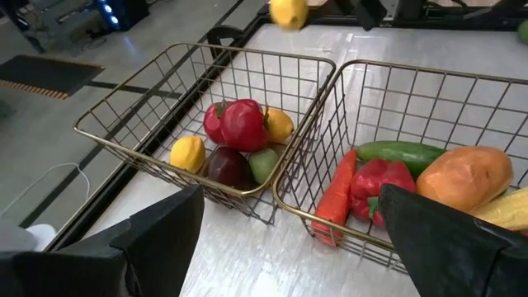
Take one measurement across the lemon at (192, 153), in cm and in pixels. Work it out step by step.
Real size ≈ 4.9 cm
Endpoints: (173, 146), (204, 158)
Size in the image = √((204 - 173)² + (158 - 146)²) = 33 px
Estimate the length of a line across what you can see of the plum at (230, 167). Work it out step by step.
Real size ≈ 6.4 cm
Endpoints: (207, 159), (252, 175)
Size in the image = √((252 - 207)² + (175 - 159)²) = 48 px
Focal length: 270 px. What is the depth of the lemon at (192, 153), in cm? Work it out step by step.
Depth = focal length × real size / size in the image = 270 × 4.9 / 33 = 40.1 cm
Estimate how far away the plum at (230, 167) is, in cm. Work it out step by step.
Depth = focal length × real size / size in the image = 270 × 6.4 / 48 = 36.0 cm
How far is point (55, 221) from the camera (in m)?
1.494
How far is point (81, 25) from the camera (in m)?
3.046
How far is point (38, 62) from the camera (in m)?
2.958
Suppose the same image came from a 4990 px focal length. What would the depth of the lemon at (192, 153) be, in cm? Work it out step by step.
Depth = focal length × real size / size in the image = 4990 × 4.9 / 33 = 740.9 cm
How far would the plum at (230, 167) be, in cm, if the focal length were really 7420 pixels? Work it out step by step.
Depth = focal length × real size / size in the image = 7420 × 6.4 / 48 = 989.3 cm
